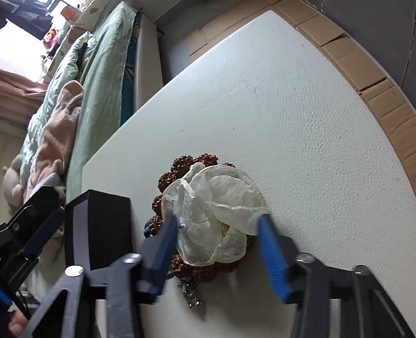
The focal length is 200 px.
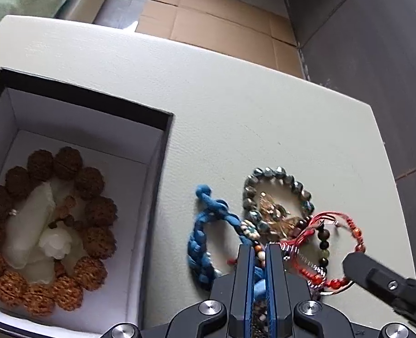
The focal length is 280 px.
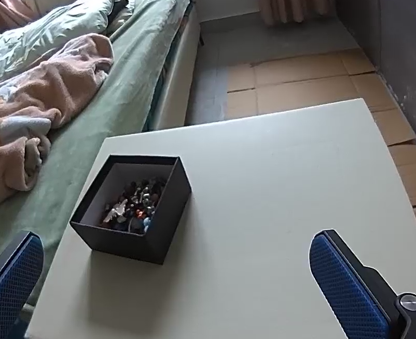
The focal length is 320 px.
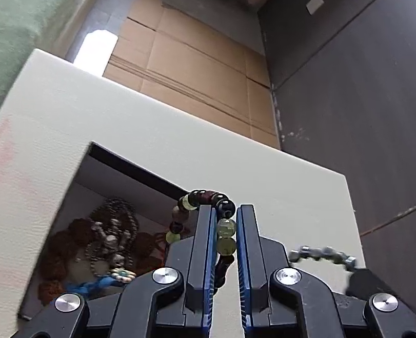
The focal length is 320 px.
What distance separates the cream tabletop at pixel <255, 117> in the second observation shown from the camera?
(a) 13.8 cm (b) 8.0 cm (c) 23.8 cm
c
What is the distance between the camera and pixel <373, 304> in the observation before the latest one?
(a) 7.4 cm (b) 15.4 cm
a
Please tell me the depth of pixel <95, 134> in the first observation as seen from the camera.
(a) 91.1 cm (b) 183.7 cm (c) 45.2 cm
c
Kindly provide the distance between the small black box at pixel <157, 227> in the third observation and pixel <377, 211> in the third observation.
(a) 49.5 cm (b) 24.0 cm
b
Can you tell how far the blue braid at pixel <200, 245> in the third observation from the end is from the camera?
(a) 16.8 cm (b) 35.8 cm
a
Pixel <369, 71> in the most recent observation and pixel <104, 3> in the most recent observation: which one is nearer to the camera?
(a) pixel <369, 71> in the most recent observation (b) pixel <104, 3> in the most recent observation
a
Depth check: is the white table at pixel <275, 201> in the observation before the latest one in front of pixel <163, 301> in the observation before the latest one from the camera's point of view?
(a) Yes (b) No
b
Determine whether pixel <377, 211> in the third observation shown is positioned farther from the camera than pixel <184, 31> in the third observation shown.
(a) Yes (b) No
b
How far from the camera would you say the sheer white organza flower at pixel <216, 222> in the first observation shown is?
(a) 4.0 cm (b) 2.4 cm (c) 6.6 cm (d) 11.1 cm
d
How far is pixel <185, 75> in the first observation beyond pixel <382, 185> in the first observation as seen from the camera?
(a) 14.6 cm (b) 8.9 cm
a
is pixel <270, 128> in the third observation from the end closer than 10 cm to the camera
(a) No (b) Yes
a
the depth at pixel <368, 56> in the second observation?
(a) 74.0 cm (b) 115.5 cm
a
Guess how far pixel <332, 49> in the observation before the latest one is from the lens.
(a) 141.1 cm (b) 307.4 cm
a
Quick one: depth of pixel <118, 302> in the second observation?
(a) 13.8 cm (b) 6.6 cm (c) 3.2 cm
a
